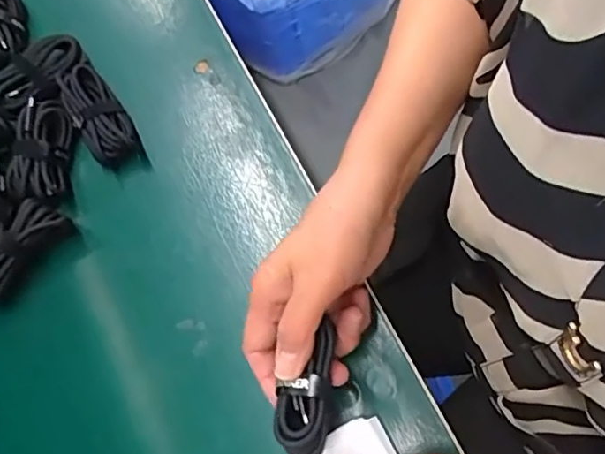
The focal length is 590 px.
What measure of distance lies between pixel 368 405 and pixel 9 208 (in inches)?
11.24

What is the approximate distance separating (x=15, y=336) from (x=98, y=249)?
8.3 centimetres

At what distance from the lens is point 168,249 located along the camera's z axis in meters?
0.420

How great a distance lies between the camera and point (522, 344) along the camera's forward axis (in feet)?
1.147

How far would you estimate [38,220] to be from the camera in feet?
1.336

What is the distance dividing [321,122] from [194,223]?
103.0 centimetres

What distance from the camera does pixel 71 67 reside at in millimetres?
451

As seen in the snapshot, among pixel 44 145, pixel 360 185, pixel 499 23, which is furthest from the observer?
pixel 44 145

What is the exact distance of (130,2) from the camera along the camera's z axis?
49.2 centimetres

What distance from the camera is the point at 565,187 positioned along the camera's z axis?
0.237m

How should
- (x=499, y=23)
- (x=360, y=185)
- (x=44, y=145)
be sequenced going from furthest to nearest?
(x=44, y=145), (x=499, y=23), (x=360, y=185)

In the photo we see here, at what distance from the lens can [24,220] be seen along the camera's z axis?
0.406 m

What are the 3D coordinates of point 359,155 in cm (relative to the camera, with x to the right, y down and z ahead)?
(3.3, -4.1, 33.2)

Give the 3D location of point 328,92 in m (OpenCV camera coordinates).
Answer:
(0.068, -0.313, 1.382)

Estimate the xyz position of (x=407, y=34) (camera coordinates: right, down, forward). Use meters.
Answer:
(0.070, -0.126, 0.383)

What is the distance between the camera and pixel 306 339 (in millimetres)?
312

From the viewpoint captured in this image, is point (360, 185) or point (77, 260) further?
point (77, 260)

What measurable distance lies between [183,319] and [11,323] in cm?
12.7

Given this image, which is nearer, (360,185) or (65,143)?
(360,185)

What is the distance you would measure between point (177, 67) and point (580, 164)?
329 millimetres

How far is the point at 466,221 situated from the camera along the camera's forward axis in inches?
12.74

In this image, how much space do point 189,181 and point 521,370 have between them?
0.862ft
